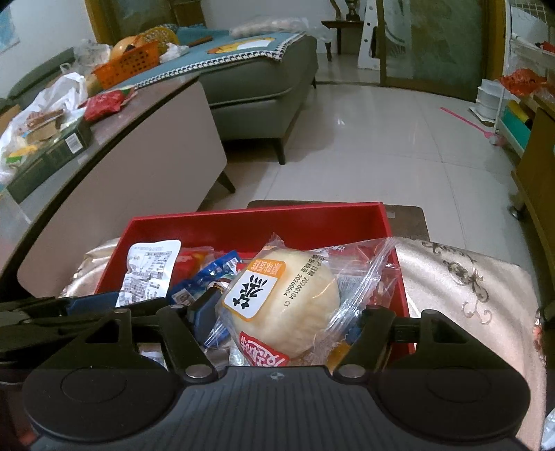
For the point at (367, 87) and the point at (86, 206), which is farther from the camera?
The point at (367, 87)
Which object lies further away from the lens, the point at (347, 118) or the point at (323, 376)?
The point at (347, 118)
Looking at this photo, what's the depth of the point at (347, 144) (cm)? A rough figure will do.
92 cm
